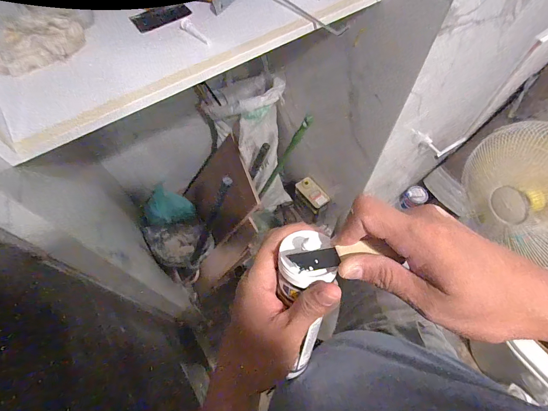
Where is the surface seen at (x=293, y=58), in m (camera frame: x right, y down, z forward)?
(0.076, -0.565, 1.157)

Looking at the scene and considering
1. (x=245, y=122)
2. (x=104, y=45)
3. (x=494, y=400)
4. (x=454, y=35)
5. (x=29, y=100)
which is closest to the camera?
(x=494, y=400)

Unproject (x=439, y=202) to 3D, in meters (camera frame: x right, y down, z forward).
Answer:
(0.891, -0.015, 1.626)

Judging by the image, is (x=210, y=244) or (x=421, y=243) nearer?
(x=421, y=243)

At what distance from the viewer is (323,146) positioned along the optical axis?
1.354 metres

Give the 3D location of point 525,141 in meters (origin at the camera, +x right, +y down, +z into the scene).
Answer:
(0.716, -0.183, 0.858)

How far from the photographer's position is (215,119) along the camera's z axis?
1396 millimetres

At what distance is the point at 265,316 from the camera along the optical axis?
0.242 metres

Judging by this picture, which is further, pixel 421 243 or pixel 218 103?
pixel 218 103

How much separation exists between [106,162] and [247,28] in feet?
3.298

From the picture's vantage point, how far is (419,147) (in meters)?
1.157

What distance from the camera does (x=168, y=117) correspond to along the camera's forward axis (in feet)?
4.852

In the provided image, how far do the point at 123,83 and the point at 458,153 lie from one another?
149.5cm

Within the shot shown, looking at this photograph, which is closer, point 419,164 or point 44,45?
point 44,45

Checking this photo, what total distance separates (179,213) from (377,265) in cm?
136.2

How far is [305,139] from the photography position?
55.04 inches

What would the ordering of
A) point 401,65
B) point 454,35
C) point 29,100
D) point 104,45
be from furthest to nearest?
point 401,65 → point 454,35 → point 104,45 → point 29,100

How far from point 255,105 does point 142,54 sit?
1.922 ft

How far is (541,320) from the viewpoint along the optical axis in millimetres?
187

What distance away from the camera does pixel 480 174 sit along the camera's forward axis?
3.334 ft

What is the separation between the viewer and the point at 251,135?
1249 millimetres

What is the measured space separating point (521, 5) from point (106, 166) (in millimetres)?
1525

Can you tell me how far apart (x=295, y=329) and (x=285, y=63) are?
1.154m
